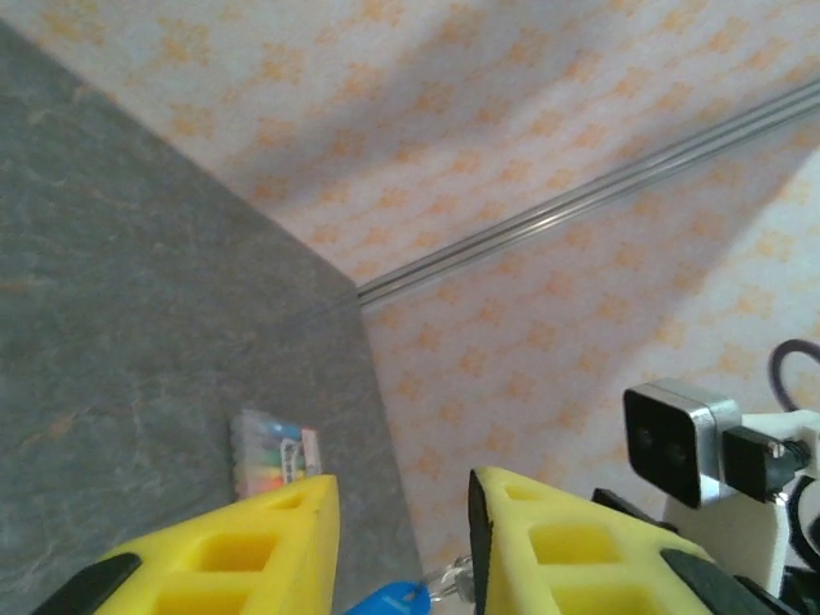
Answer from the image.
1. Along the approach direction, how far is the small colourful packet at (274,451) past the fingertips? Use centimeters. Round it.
32
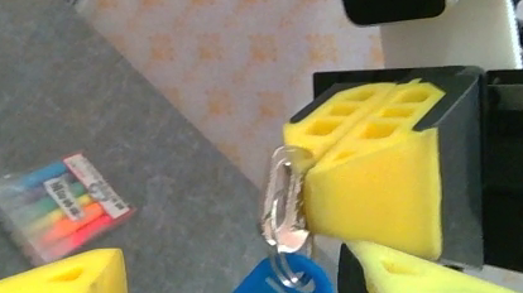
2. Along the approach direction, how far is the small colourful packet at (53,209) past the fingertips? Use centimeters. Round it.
31
